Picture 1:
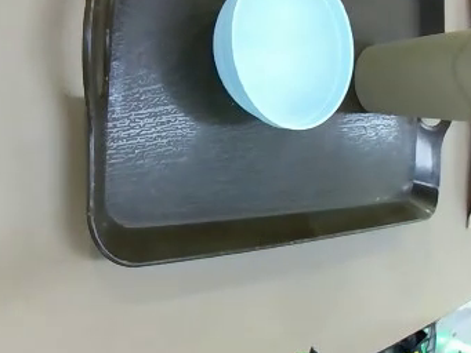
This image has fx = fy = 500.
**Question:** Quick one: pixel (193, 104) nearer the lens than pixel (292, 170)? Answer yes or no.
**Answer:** yes

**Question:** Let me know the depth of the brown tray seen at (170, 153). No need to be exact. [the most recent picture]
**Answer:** 302 mm

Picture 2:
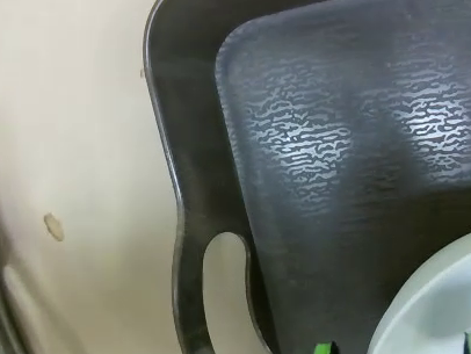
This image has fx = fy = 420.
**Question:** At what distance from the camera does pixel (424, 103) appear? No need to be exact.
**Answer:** 135 mm

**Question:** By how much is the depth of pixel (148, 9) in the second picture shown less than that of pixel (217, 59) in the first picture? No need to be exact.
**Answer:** 150 mm

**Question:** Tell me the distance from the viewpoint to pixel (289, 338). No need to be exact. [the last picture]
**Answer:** 164 mm

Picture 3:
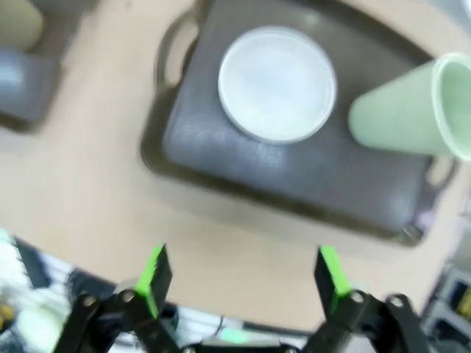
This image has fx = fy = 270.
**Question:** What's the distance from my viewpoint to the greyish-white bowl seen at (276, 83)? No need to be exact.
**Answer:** 276 mm

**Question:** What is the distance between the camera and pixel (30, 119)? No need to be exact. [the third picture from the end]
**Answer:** 258 mm

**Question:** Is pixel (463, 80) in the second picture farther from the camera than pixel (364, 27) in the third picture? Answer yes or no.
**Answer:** no

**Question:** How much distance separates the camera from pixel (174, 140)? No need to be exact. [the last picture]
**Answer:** 291 mm

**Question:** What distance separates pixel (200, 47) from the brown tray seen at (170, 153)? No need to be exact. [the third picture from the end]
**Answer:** 69 mm

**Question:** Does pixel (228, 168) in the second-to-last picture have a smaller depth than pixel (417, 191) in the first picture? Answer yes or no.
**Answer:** yes

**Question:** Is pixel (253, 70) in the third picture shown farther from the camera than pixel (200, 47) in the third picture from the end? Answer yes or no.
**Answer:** no

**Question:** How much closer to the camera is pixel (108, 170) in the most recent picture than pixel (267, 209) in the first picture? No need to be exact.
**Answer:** 61 mm

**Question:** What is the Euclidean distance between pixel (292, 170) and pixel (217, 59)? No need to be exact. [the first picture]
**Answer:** 108 mm

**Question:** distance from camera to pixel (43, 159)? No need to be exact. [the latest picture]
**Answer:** 280 mm

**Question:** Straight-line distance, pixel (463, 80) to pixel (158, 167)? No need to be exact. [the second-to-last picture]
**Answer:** 119 mm

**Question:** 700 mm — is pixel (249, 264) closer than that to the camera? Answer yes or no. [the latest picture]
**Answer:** yes

